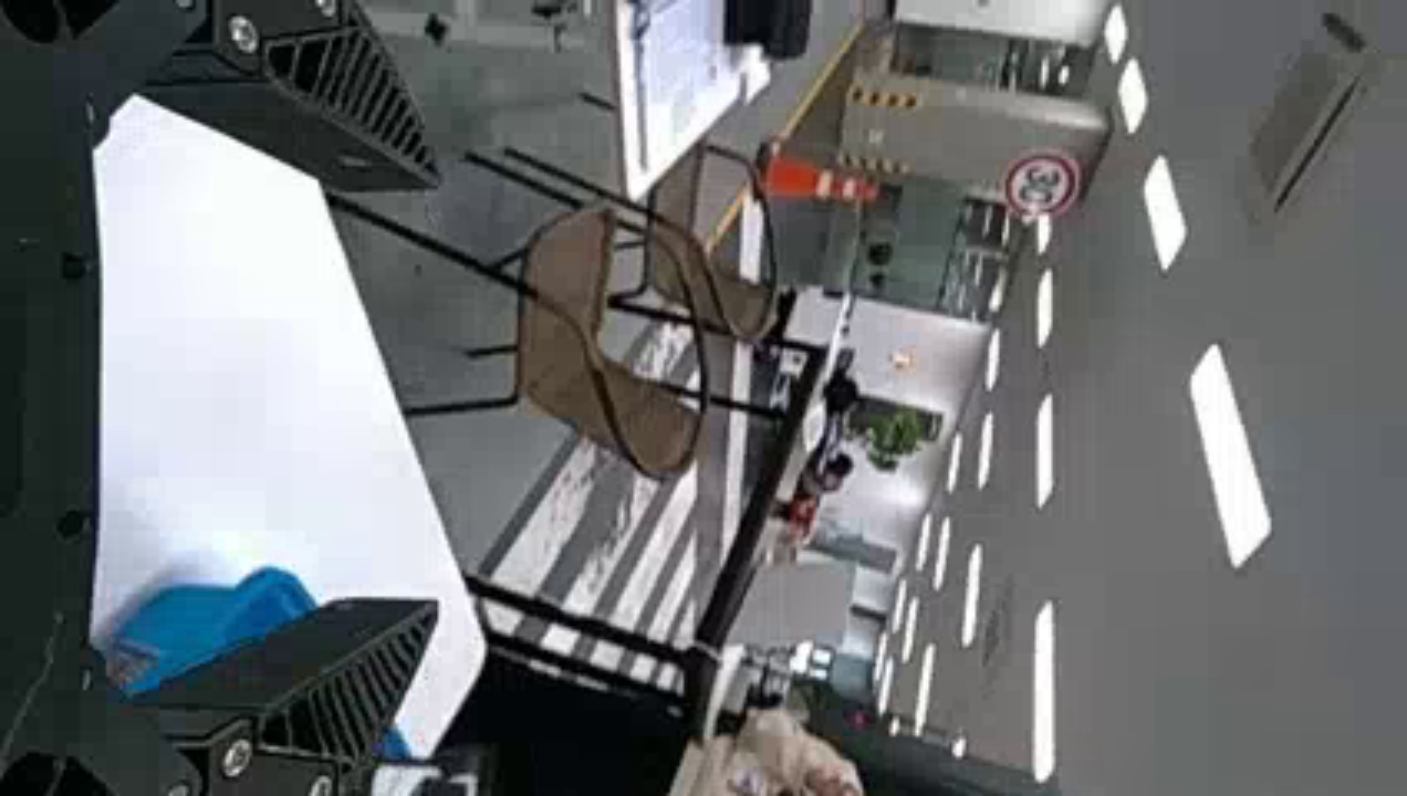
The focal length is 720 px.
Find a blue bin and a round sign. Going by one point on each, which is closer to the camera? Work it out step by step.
Blue bin: pixel (197, 621), depth ≈ 39.6 cm
Round sign: pixel (1043, 177), depth ≈ 450.2 cm
Depths: 39.6 < 450.2
Closer: blue bin
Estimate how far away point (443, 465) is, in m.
2.085
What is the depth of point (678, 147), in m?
1.256
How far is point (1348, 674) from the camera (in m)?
2.290
